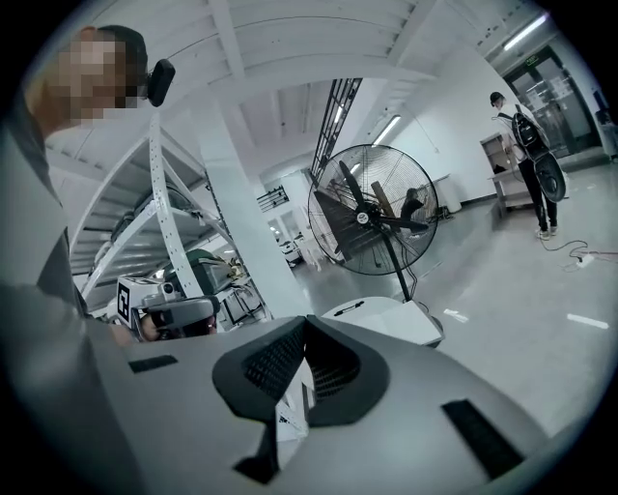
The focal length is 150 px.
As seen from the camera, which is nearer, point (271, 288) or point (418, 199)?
point (418, 199)

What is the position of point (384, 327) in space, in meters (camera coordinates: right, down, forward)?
(0.264, 0.298, 0.439)

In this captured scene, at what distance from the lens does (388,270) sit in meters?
0.875

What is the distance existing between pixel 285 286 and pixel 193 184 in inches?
40.64

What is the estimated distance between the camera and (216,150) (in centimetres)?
81.0

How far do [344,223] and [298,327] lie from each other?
0.854 meters

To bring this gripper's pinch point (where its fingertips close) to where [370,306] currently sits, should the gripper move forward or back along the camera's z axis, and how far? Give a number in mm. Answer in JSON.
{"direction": "forward", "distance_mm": 498}

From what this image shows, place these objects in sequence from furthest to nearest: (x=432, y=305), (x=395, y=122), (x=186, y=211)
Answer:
1. (x=395, y=122)
2. (x=432, y=305)
3. (x=186, y=211)

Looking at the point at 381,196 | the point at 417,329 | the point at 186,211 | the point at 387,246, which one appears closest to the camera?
the point at 417,329

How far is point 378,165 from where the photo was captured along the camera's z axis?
64.8cm

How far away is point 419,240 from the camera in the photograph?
0.670 meters

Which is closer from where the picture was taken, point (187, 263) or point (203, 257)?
point (187, 263)

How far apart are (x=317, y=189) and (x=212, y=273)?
2.474 ft

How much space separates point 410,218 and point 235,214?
3.252ft

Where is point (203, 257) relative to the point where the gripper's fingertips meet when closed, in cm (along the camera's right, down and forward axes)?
(-48.4, 1.4, 47.1)

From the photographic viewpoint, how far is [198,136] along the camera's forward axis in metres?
0.776

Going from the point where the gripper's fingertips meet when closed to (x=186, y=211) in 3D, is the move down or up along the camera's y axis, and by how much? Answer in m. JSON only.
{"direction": "up", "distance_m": 0.204}

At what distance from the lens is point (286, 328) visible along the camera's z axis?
0.086 meters

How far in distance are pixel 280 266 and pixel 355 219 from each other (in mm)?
535

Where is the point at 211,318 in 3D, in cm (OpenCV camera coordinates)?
(-14.4, 11.1, 17.5)

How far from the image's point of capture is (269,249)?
2.806 feet

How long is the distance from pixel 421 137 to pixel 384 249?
3.474m

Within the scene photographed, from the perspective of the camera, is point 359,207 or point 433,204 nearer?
point 433,204

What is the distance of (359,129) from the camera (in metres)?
2.616

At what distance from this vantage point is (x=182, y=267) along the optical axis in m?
0.377

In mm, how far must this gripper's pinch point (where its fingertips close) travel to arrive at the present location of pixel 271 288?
795

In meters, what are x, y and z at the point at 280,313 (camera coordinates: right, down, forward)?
(-0.183, 0.435, 0.834)
